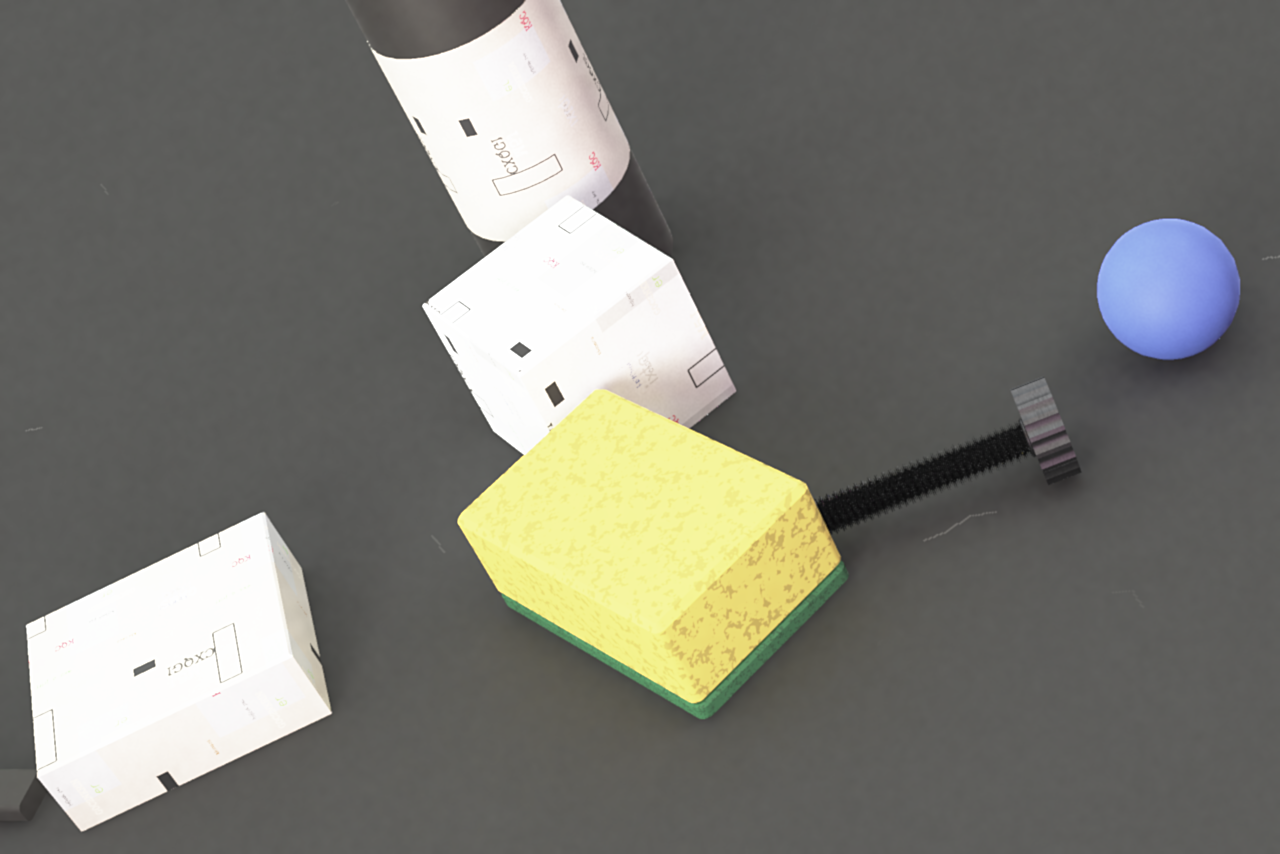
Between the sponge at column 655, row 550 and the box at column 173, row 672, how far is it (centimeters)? 15.9 cm
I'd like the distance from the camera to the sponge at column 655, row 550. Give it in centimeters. 72.7 cm
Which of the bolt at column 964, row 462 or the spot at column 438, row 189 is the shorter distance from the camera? the bolt at column 964, row 462
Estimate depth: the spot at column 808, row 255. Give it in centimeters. 86.3 cm
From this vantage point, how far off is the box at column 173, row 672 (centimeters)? 78.6 cm
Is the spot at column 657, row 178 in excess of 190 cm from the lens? no
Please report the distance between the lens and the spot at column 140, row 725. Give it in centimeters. 77.4 cm
